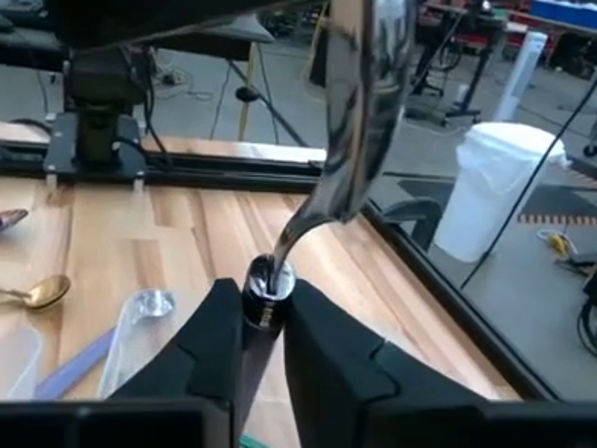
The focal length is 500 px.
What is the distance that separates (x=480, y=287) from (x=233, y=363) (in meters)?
2.574

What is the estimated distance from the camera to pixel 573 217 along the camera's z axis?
366.4cm

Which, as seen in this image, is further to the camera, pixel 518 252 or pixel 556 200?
pixel 556 200

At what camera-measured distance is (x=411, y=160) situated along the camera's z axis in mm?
3806

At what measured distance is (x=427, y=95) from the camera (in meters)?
5.272

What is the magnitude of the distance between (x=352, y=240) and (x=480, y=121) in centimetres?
484.3

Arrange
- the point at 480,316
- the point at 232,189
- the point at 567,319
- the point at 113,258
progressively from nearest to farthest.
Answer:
the point at 113,258 → the point at 480,316 → the point at 232,189 → the point at 567,319

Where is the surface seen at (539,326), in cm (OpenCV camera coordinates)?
(102.7, 44.4, 230.6)

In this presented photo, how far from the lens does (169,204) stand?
0.630 metres

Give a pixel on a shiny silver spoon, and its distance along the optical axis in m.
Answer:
(357, 104), 0.076 m

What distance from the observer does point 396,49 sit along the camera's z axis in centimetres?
7.2

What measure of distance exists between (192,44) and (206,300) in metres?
1.070

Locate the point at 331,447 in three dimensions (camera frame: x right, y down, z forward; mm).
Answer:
(5, 35, 79)

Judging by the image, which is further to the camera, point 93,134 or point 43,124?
point 43,124

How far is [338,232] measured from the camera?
68.4 cm

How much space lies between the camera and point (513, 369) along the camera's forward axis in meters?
0.506

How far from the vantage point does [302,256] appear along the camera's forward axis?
605 mm

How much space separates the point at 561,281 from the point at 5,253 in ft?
9.307
